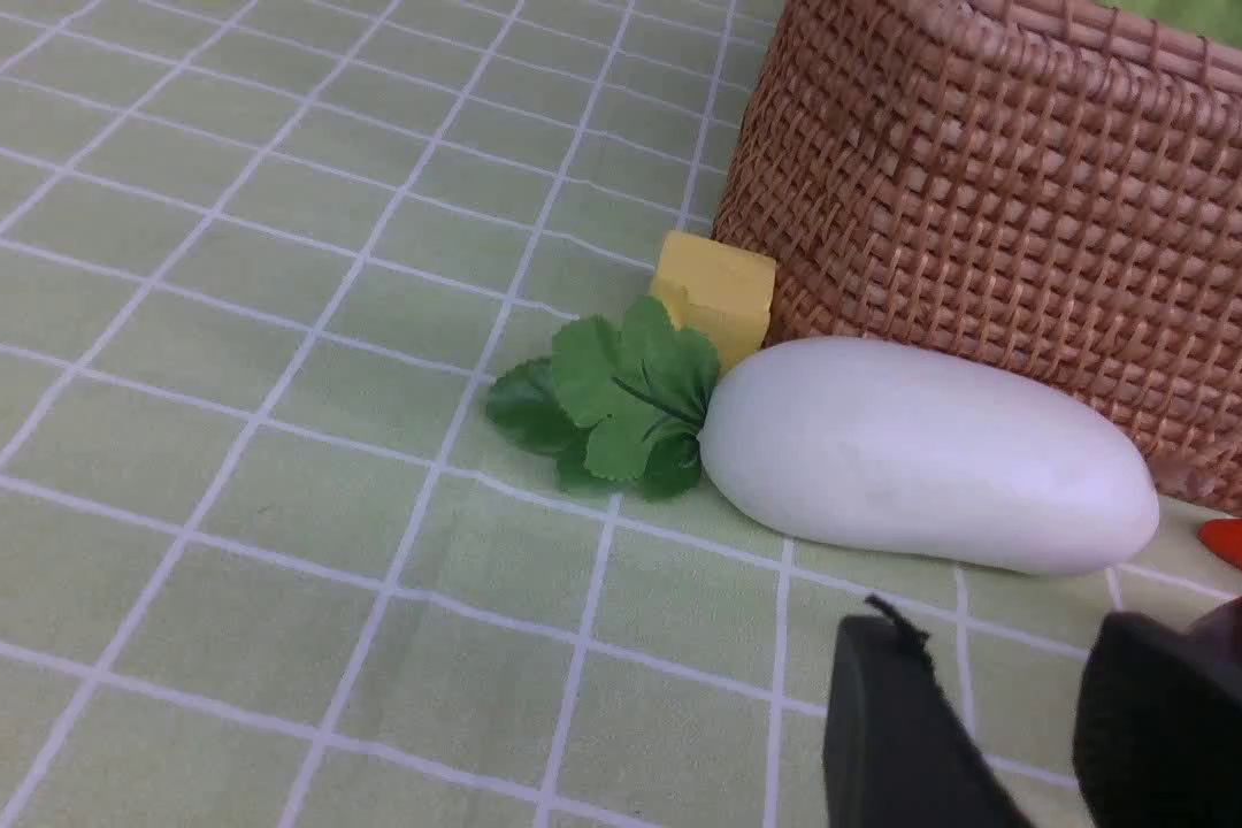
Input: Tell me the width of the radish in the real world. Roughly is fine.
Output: About 5 centimetres
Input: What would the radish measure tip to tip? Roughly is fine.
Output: About 11 centimetres
